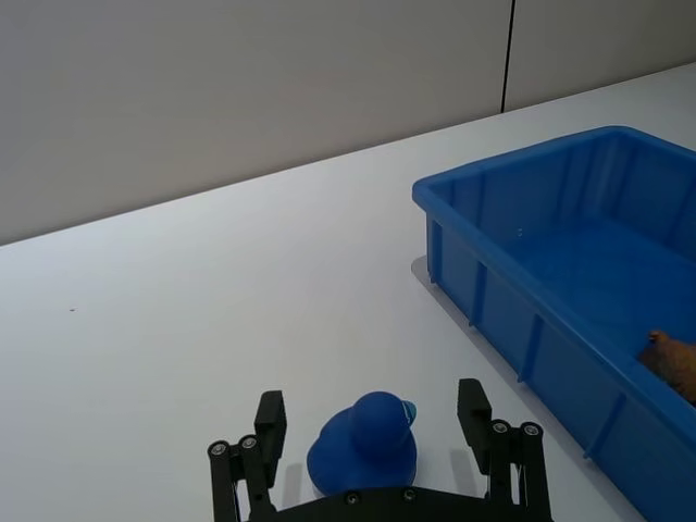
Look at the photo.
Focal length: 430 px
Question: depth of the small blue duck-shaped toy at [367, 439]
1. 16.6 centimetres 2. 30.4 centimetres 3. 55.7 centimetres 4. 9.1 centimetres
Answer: 1

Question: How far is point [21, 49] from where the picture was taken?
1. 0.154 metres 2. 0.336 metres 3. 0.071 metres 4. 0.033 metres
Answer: 2

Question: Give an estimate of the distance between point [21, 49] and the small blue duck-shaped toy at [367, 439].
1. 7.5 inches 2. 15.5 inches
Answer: 2

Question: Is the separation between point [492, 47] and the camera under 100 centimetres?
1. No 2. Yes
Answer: 2

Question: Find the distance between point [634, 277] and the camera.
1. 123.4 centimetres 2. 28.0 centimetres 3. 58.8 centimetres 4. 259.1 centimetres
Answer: 2

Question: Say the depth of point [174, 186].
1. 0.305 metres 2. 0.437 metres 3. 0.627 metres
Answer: 2

